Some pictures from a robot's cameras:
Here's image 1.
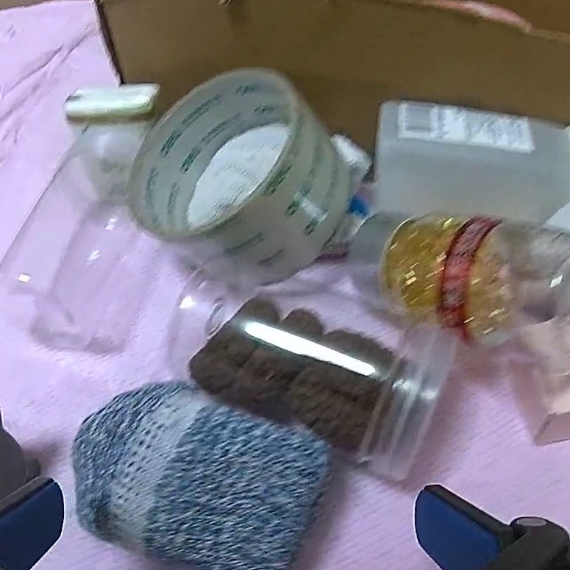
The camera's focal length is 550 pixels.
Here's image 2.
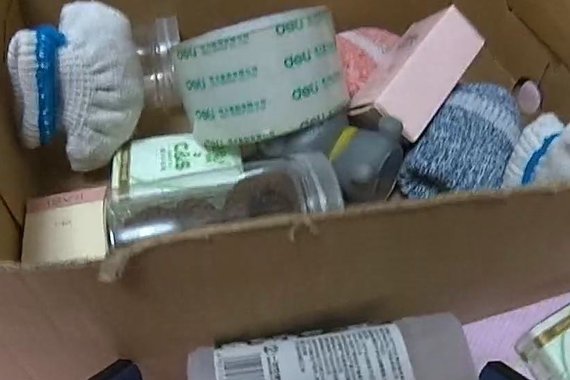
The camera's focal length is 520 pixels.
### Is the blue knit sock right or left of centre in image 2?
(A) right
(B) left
(A)

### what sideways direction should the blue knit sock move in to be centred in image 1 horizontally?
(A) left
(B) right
(B)

